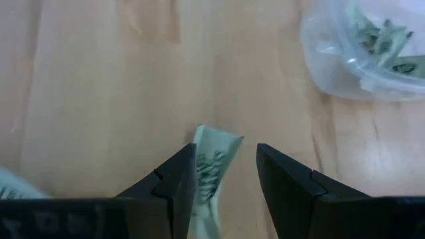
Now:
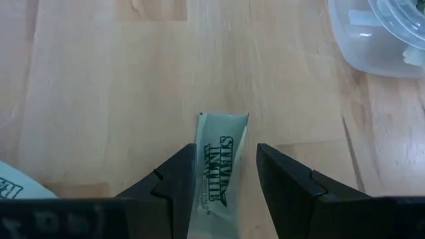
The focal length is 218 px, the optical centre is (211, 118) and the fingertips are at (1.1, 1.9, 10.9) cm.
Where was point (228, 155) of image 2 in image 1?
[218, 168]
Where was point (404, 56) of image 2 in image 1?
[361, 83]
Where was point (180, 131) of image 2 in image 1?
[174, 143]
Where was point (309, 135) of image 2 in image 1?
[284, 146]
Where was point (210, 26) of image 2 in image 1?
[201, 49]
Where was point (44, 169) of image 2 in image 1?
[44, 175]
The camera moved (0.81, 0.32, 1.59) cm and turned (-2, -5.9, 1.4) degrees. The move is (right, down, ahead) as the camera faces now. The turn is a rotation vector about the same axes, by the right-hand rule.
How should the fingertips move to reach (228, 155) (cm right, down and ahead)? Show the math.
Match in image 1: (218, 168)
Lens distortion: small, but the parallax is too slight for a reliable depth
Depth by eye ≈ 10.9 cm
Right of the camera = (x - centre x) * depth / focal length = (228 - 211) * 10.9 / 218 = 0.9 cm
Down from the camera = (y - centre y) * depth / focal length = (155 - 118) * 10.9 / 218 = 1.9 cm
Offset = (right, down, depth) - fingertips = (0.9, 1.9, 10.9) - (1.1, 1.9, 10.9) = (-0.2, 0.0, 0.0) cm
If I closed now, would that point be between the fingertips? yes
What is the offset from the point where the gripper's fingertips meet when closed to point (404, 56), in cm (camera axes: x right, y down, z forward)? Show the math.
Match in image 1: (361, 83)
Lens distortion: small
Without the rotation = (361, 83) rotated by (2, 5.9, -1.4) degrees = (397, 68)
Shift in y = 68 - 56 = 12 px
Pixels from centre = 68 - 118 = -50 px
Depth = (focal length * move down - pixels from centre * move ahead) / shift = (218 * 0.32 - (-50) * 1.59) / 12 = (69.76 - (-79.5)) / 12 = 149.26 / 12 = 12.4 cm
Right of the camera ≈ 11.2 cm
Down from the camera ≈ -3.6 cm
Offset = (right, down, depth) - fingertips = (11.2, -3.6, 12.4) - (1.1, 1.9, 10.9) = (10.1, -5.5, 1.5) cm
If I closed now, would that point be between the fingertips? no
